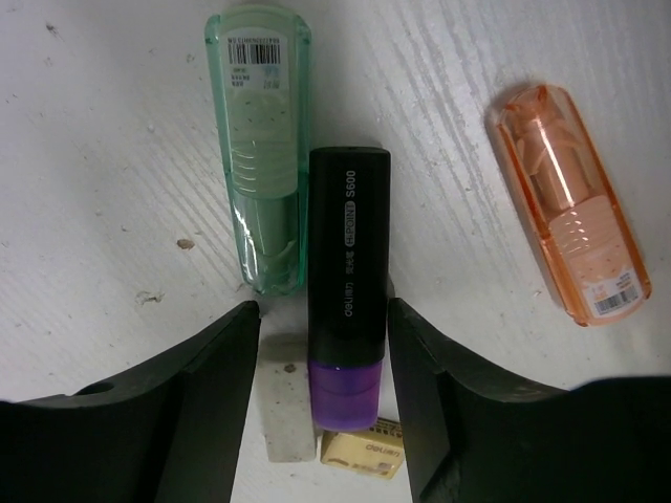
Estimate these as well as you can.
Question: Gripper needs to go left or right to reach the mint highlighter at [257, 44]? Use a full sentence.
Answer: To center on the mint highlighter, the arm must translate left.

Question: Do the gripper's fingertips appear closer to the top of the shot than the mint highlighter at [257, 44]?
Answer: No.

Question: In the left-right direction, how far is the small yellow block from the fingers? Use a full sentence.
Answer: Measured left/right from the fingertips, the small yellow block sits 19 millimetres right.

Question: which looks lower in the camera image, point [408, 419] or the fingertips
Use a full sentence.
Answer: In the camera image, point [408, 419] appears lower than the fingertips.

